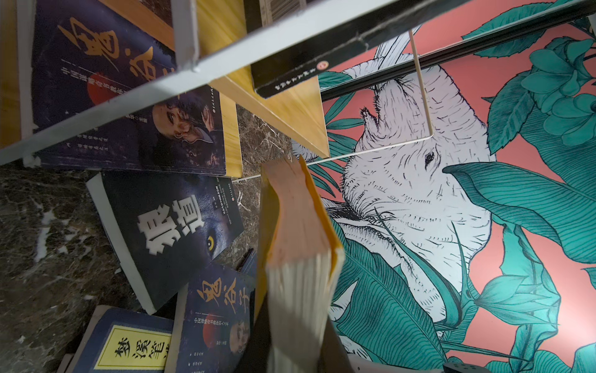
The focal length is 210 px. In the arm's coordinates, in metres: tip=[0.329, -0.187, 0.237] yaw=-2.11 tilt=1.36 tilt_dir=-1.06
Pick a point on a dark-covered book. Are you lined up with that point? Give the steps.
Dark-covered book: at (170, 216)
Where the gripper would land if it went straight down: (33, 310)
Error right in the image ≈ 0.078 m
Error up in the image ≈ 0.100 m
Image right, in the arm's axes = (cos(yaw), sin(yaw)) = (cos(-2.11), sin(-2.11)) = (-0.513, -0.858)
Image up, in the arm's axes = (-sin(yaw), cos(yaw)) = (0.858, -0.513)
Move = error right · image right + error up · image up = 0.078 · (-0.513, -0.858) + 0.100 · (0.858, -0.513) = (0.046, -0.118) m
New position = tip + move = (0.329, -0.187) + (0.046, -0.118) = (0.375, -0.305) m
Length of the move = √(0.046² + (-0.118)²) = 0.127 m
Lined up (within 0.02 m)? 0.127 ≥ 0.02, so no
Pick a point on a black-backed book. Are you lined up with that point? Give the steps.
Black-backed book: at (284, 69)
Where the gripper would land if it went straight down: (33, 310)
Error right in the image ≈ -0.036 m (measured parallel to the ground, though from here the point appears right of the landing spot)
Error up in the image ≈ 0.102 m
Image right, in the arm's axes = (cos(yaw), sin(yaw)) = (cos(-2.11), sin(-2.11)) = (-0.513, -0.858)
Image up, in the arm's axes = (-sin(yaw), cos(yaw)) = (0.858, -0.513)
Move = error right · image right + error up · image up = -0.036 · (-0.513, -0.858) + 0.102 · (0.858, -0.513) = (0.106, -0.021) m
New position = tip + move = (0.329, -0.187) + (0.106, -0.021) = (0.435, -0.208) m
Length of the move = √(0.106² + (-0.021)²) = 0.108 m
Lined up (within 0.02 m)? 0.108 ≥ 0.02, so no
